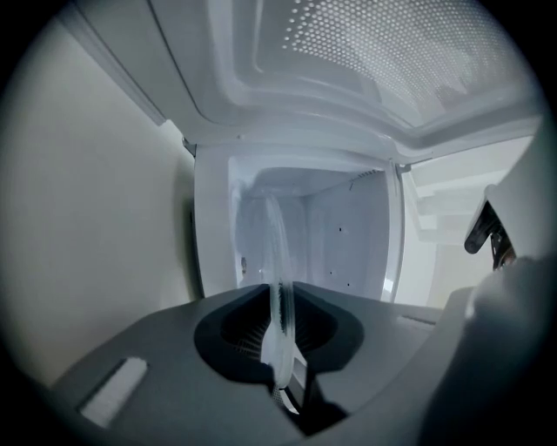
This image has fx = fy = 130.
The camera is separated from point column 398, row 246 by 13.3 cm.
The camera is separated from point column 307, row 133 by 8.2 cm.
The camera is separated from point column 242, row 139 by 8.7 cm.
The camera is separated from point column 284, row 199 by 35.1 cm.
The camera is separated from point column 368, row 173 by 14.3 cm.
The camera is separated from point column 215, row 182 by 9.6 cm.
